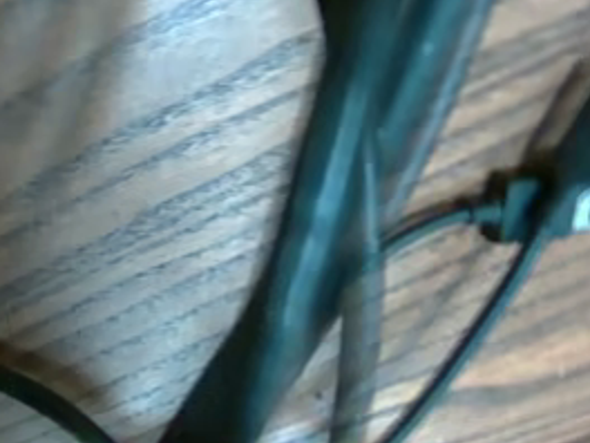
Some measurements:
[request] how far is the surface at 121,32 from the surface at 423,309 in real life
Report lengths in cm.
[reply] 9.2 cm
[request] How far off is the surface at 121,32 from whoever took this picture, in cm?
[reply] 12.6 cm
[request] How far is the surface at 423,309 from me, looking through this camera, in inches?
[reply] 6.8 in
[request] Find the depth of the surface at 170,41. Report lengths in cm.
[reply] 13.0 cm
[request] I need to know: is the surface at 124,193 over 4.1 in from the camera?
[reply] yes
